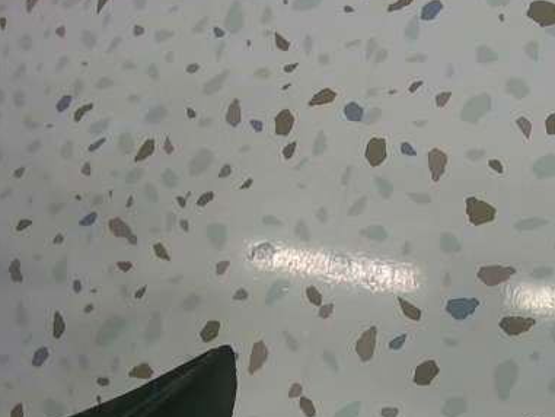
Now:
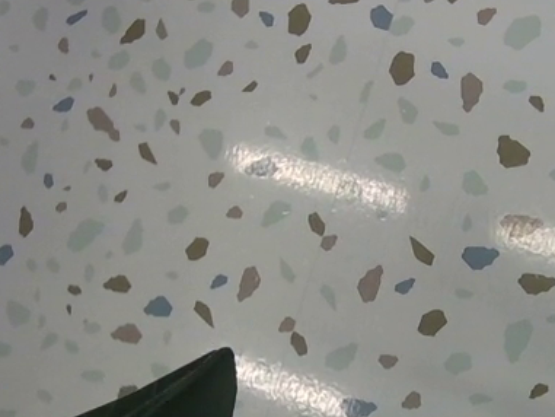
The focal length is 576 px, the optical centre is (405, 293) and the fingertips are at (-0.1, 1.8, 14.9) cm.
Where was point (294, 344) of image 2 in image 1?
[303, 408]
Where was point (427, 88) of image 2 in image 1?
[399, 165]
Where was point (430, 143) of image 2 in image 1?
[407, 212]
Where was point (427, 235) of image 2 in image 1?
[413, 294]
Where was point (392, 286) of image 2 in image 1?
[386, 343]
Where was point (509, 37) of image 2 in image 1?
[465, 113]
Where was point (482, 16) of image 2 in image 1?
[440, 99]
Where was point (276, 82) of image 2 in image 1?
[268, 177]
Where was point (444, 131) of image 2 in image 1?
[418, 201]
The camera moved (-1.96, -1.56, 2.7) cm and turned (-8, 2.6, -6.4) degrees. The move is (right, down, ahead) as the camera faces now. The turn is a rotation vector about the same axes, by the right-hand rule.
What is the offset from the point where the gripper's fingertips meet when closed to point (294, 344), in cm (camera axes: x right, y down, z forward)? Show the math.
Same point in image 1: (303, 408)
Lens distortion: small
With the camera's turn undone = (303, 408) rotated by (8, -2.6, 6.4) degrees = (270, 314)
Parallax in y = 314 - 344 = -30 px
Pixels from centre = 314 - 293 = 21 px
Depth = (focal length · move down - pixels from centre · move ahead) / parallax = (576 · (-1.56) - 21 · 2.7) / (-30) = (-898.56 - 56.7) / (-30) = -955.26 / (-30) = 31.8 cm
Right of the camera = (x - centre x) · depth / focal length = (294 - 405) · 31.8 / 576 = -6.1 cm
Down from the camera = (y - centre y) · depth / focal length = (344 - 293) · 31.8 / 576 = 2.8 cm
Offset = (right, down, depth) - fingertips = (-6.1, 2.8, 31.8) - (-0.1, 1.8, 14.9) = (-6.0, 1.0, 16.9) cm
Between the fingers? no
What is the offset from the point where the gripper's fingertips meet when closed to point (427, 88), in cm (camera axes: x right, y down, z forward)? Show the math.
Same point in image 1: (399, 165)
Lens distortion: small
With the camera's turn undone = (399, 165) rotated by (8, -2.6, 6.4) degrees = (392, 76)
Parallax in x = 392 - 427 = -35 px
Pixels from centre = 392 - 405 = -13 px
Depth = (focal length · move right - pixels from centre · move ahead) / parallax = (576 · (-1.96) - (-13) · 2.7) / (-35) = (-1128.96 - (-35.1)) / (-35) = -1093.86 / (-35) = 31.3 cm
Right of the camera = (x - centre x) · depth / focal length = (427 - 405) · 31.3 / 576 = 1.2 cm
Down from the camera = (y - centre y) · depth / focal length = (88 - 293) · 31.3 / 576 = -11.1 cm
Offset = (right, down, depth) - fingertips = (1.2, -11.1, 31.3) - (-0.1, 1.8, 14.9) = (1.3, -12.9, 16.4) cm
Between the fingers? no
